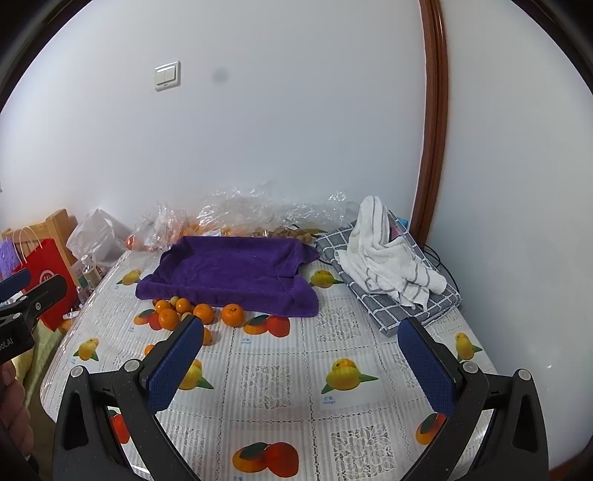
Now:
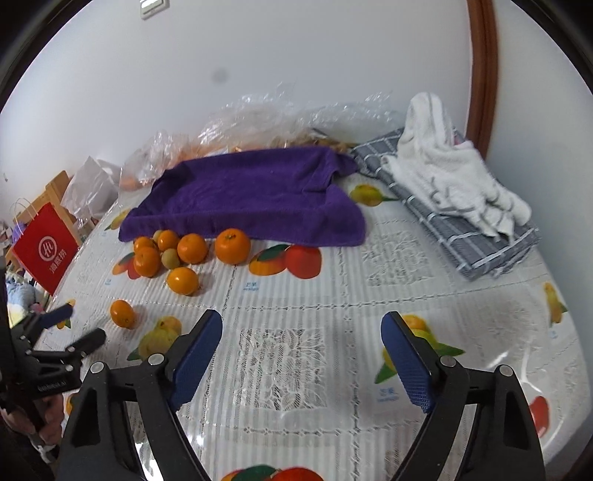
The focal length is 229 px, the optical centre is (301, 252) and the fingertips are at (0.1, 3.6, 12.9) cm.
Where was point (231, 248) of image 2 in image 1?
[233, 316]
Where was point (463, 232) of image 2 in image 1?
[385, 305]
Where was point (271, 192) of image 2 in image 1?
[255, 275]
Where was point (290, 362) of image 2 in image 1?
[272, 383]
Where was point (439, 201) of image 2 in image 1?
[371, 284]
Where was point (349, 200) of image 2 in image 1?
[309, 286]
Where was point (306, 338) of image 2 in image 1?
[281, 371]
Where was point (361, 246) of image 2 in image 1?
[315, 317]
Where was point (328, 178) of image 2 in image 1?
[295, 268]
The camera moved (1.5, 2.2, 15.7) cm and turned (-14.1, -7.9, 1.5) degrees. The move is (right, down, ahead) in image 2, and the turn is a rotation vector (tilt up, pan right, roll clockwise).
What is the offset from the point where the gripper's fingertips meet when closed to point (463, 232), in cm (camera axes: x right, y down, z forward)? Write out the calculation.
Same point in image 1: (385, 305)
Lens distortion: too large to triangulate
Depth: about 22.8 cm
Right of the camera: about 19.9 cm
Down from the camera: about -2.4 cm
Offset = (right, down, depth) - fingertips = (19.9, -2.4, 22.8) - (0.1, 3.6, 12.9) = (19.8, -6.0, 9.9) cm
Is that point where the fingertips would close? no
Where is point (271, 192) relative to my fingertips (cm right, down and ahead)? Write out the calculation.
Same point in image 1: (255, 275)
Lens distortion: too large to triangulate
Depth: about 35.1 cm
Right of the camera: about -4.6 cm
Down from the camera: about -9.5 cm
Offset = (right, down, depth) - fingertips = (-4.6, -9.5, 35.1) - (0.1, 3.6, 12.9) = (-4.7, -13.1, 22.2) cm
Is that point where the fingertips would close? no
